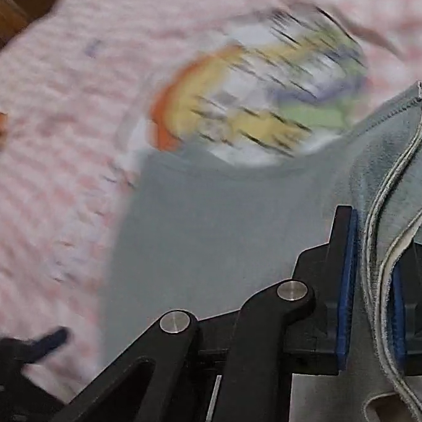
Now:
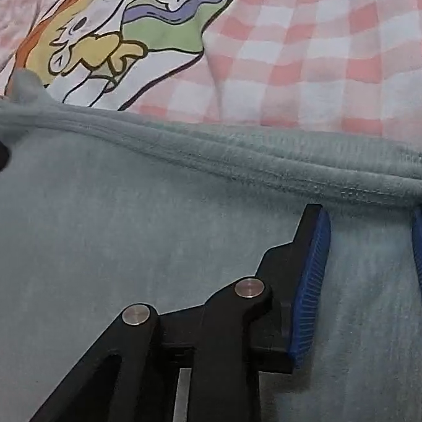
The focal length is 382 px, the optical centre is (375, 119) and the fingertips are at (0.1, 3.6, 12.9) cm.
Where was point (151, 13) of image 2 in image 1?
[295, 96]
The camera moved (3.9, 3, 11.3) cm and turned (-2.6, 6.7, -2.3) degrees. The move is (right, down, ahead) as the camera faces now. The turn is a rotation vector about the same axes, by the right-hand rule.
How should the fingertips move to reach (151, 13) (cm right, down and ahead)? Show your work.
In image 1: (295, 96)
Lens distortion: too large to triangulate
Depth: about 21.4 cm
Right of the camera: about -14.8 cm
Down from the camera: about -6.9 cm
Offset = (right, down, depth) - fingertips = (-14.8, -6.9, 21.4) - (0.1, 3.6, 12.9) = (-14.9, -10.5, 8.5) cm
Is that point where the fingertips would close? no
